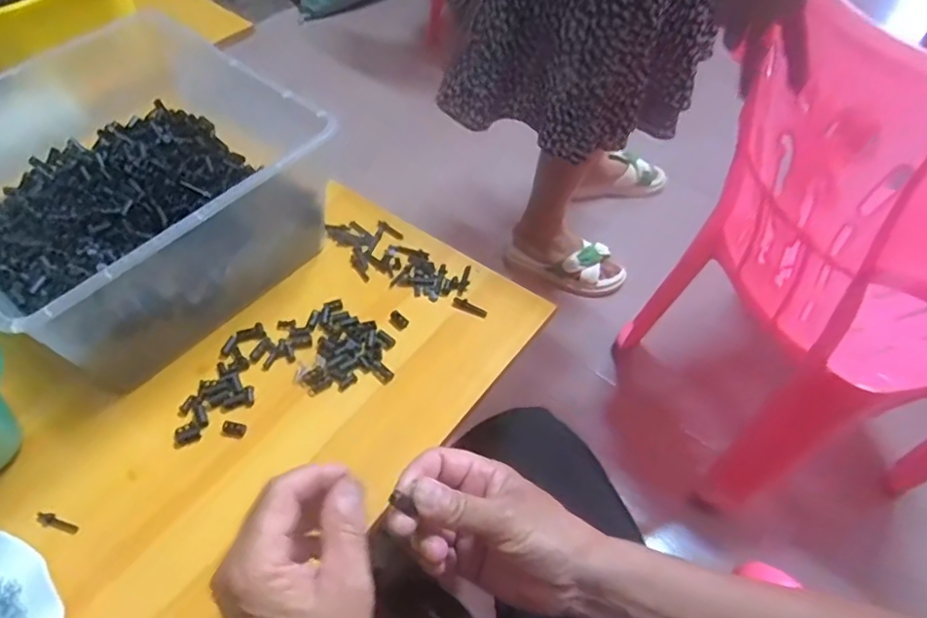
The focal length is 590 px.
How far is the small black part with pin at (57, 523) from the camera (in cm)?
45.5
